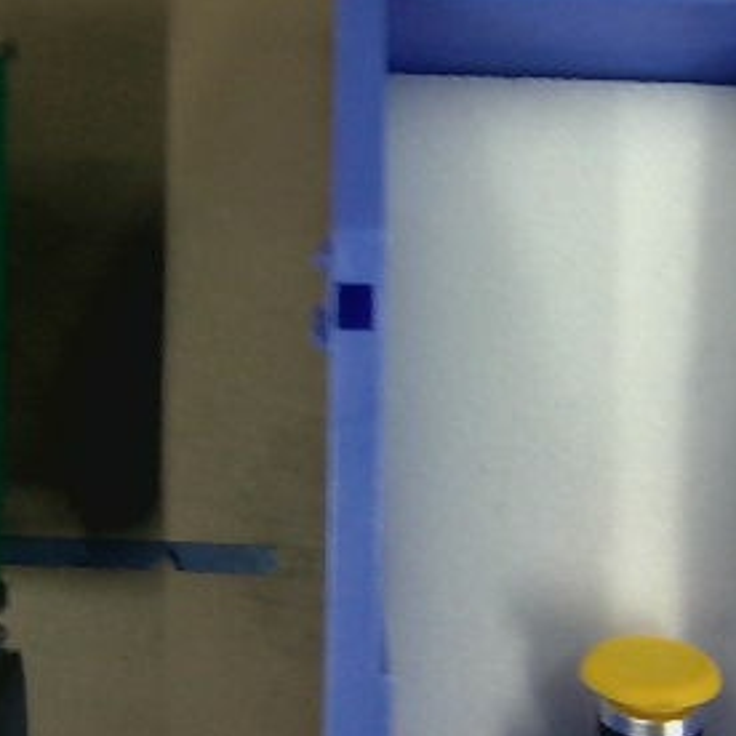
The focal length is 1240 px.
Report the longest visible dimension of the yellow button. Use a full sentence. The true length of the yellow button, not its pixel size, is 3.9 cm.
